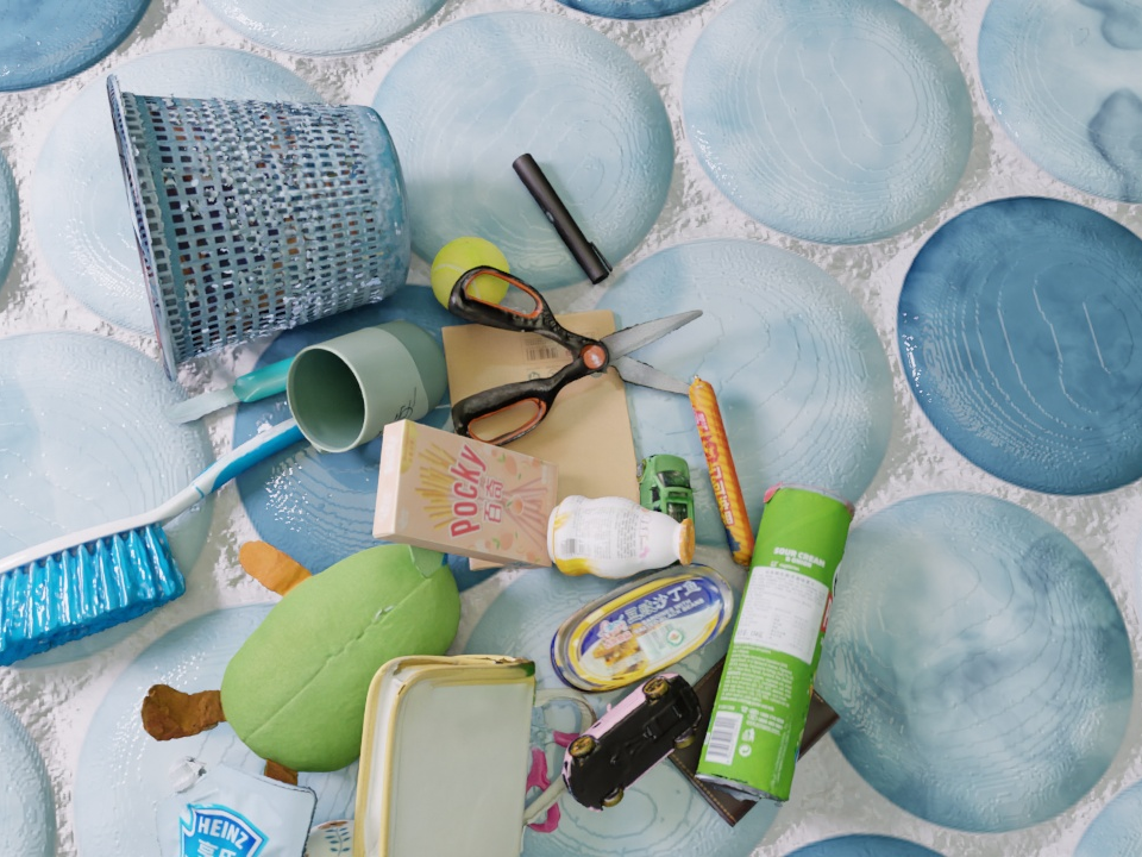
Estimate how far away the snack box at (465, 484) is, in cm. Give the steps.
Edge pixels: (379, 469), (556, 504)
True span ≈ 13.6 cm
Span in pixels = √((556 − 379)² + (504 − 469)²) = 180 px
Focal length ≈ 1090 px
Distance from the camera = focal length × true span / span in pixels = 1090 × 13.6 / 180 = 82.4 cm
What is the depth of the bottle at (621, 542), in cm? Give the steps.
Edge pixels: (546, 532), (695, 545)
True span ≈ 11.4 cm
Span in pixels = √((695 − 546)² + (545 − 532)²) = 150 px
Distance from the camera = focal length × true span / span in pixels = 1090 × 11.4 / 150 = 82.8 cm
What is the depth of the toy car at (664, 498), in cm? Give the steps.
Edge pixels: (675, 455), (680, 564)
True span ≈ 8.8 cm
Span in pixels = √((680 − 675)² + (564 − 455)²) = 109 px
Distance from the camera = focal length × true span / span in pixels = 1090 × 8.8 / 109 = 88.0 cm
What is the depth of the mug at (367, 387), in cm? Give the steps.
Edge pixels: (291, 411), (445, 358)
True span ≈ 12.7 cm
Span in pixels = √((445 − 291)² + (411 − 358)²) = 163 px
Distance from the camera = focal length × true span / span in pixels = 1090 × 12.7 / 163 = 84.9 cm
